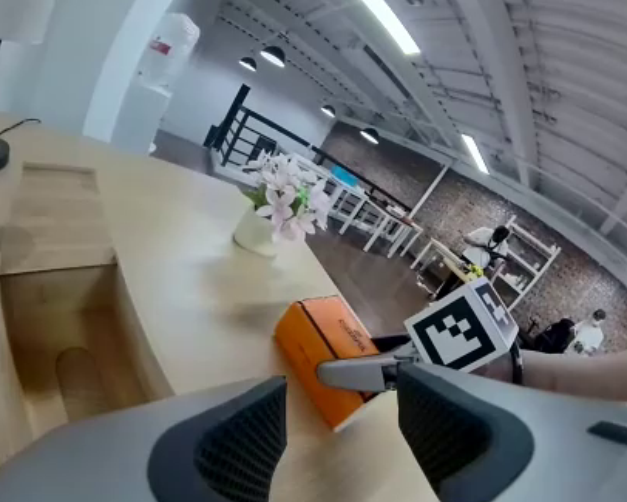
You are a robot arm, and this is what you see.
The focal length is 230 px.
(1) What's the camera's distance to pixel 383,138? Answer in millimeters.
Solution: 5085 millimeters
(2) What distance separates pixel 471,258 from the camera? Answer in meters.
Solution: 2.443 meters
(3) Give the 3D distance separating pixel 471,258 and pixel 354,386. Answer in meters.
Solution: 2.922 meters
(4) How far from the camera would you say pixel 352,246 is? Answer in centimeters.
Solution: 353.3 centimeters
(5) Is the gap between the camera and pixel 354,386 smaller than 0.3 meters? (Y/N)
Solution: Y
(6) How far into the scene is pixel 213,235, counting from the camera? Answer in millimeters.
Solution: 442 millimeters
